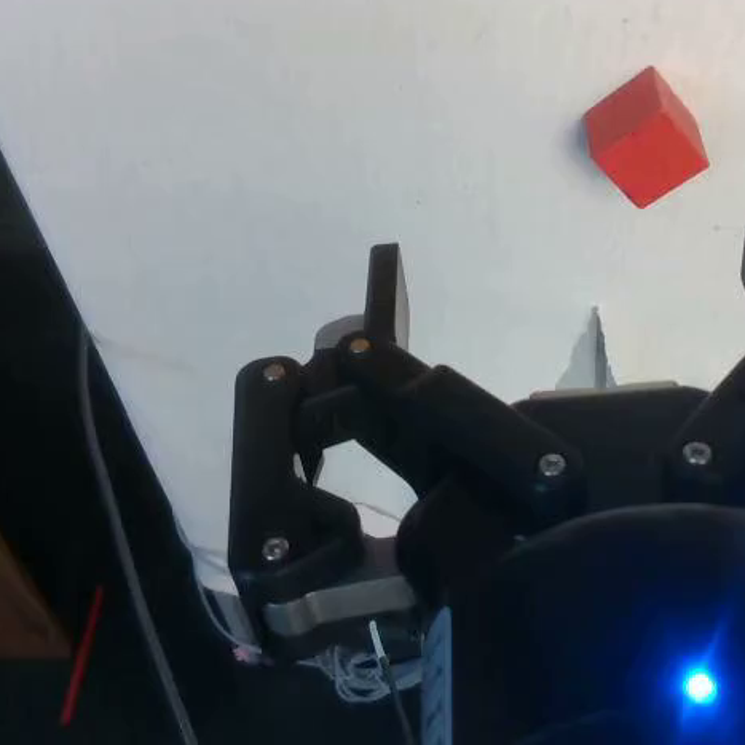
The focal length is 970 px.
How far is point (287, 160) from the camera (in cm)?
61.7
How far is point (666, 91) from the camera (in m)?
0.556
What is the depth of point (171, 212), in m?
0.647
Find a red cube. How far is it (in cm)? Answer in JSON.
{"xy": [646, 145], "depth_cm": 54.8}
